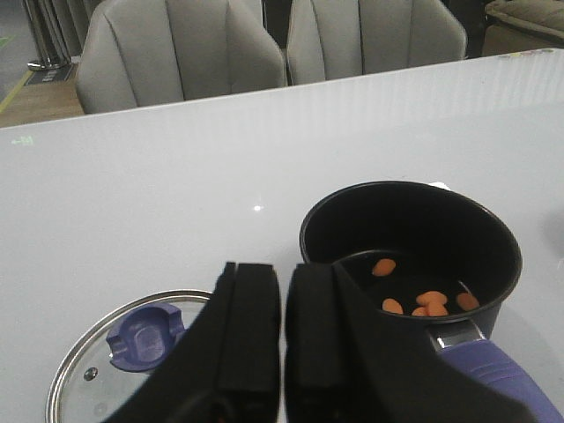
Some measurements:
Q1. Could you tell me how far apart pixel [322, 331] and pixel [257, 397] really are?
A. 2 cm B. 1 cm
A1. A.

Q2. distance from pixel [343, 60] to pixel [80, 246]?
A. 163 cm B. 90 cm C. 50 cm D. 295 cm
A2. B.

Q3. What's the distance between pixel [272, 167] and pixel [354, 102]?
A. 27 cm B. 16 cm
A3. A.

Q4. Guess how far pixel [272, 167] is from the lens.
A. 63 cm B. 99 cm
A4. A.

Q5. Depth reading at pixel [257, 397]?
A. 11 cm B. 7 cm C. 3 cm D. 4 cm
A5. B.

Q6. Which is farther out, pixel [311, 138] or pixel [80, 246]?
A. pixel [80, 246] B. pixel [311, 138]
A6. B.

Q7. which is deeper pixel [343, 60] or pixel [354, 102]
A. pixel [343, 60] B. pixel [354, 102]
A7. A.

